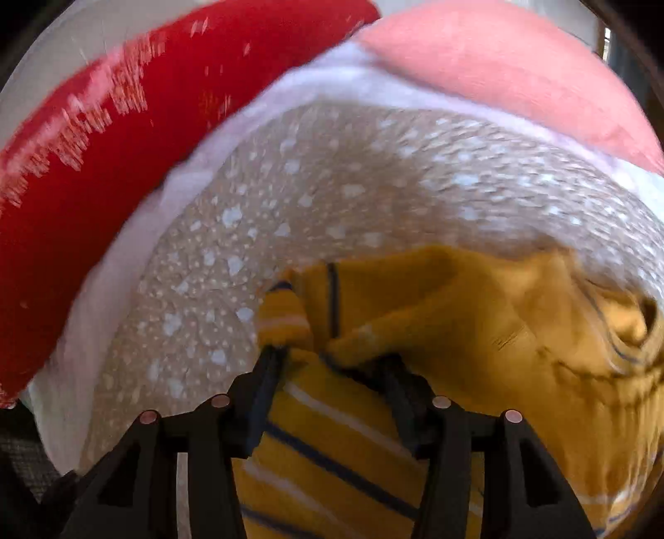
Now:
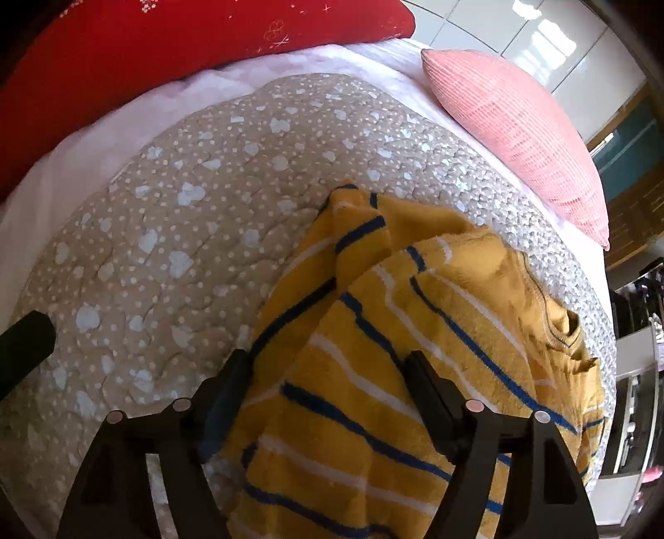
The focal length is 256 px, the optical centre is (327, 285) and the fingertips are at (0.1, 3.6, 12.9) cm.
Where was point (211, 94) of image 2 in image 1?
[178, 199]
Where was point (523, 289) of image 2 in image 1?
[569, 314]
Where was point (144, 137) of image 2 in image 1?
[135, 268]
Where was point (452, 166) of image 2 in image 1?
[449, 160]
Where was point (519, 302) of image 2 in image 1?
[562, 339]
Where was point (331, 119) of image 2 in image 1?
[283, 178]
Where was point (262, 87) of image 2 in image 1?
[220, 167]
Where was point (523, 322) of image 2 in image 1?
[570, 367]
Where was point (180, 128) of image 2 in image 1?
[156, 255]
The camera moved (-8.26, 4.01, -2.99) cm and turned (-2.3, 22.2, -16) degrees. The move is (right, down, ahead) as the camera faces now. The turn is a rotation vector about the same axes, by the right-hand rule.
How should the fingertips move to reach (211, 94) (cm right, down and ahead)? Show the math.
Match in image 1: (178, 199)
Lens distortion: significant, but it mostly cancels in the depth
Corrected for the turn = (178, 199) rotated by (2.3, -22.2, 16) degrees = (42, 81)
Disparity in x = 42 - 211 = -169 px
Pixels from centre = 42 - 327 = -285 px
Depth = (focal length * move right - pixels from centre * move ahead) / disparity = (256 * (-8.26) - (-285) * (-2.99)) / (-169) = (-2114.56 - 852.15) / (-169) = -2966.71 / (-169) = 17.6 cm
Right of the camera ≈ -11.2 cm
Down from the camera ≈ -18.5 cm
Offset = (right, down, depth) - fingertips = (-11.2, -18.5, 17.6) - (0.1, 3.6, 12.9) = (-11.3, -22.1, 4.7) cm
Between the fingers? no
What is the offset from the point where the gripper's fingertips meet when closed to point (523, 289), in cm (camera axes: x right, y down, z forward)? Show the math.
Match in image 1: (569, 314)
Lens distortion: significant, but it mostly cancels in the depth
Corrected for the turn = (569, 314) rotated by (2.3, -22.2, 16) degrees = (415, 338)
Disparity in x = 415 - 523 = -108 px
Pixels from centre = 415 - 327 = 88 px
Depth = (focal length * move right - pixels from centre * move ahead) / disparity = (256 * (-8.26) - 88 * (-2.99)) / (-108) = (-2114.56 - (-263.12)) / (-108) = -1851.44 / (-108) = 17.1 cm
Right of the camera ≈ 16.8 cm
Down from the camera ≈ 0.3 cm
Offset = (right, down, depth) - fingertips = (16.8, 0.3, 17.1) - (0.1, 3.6, 12.9) = (16.7, -3.3, 4.2) cm
Between the fingers? no
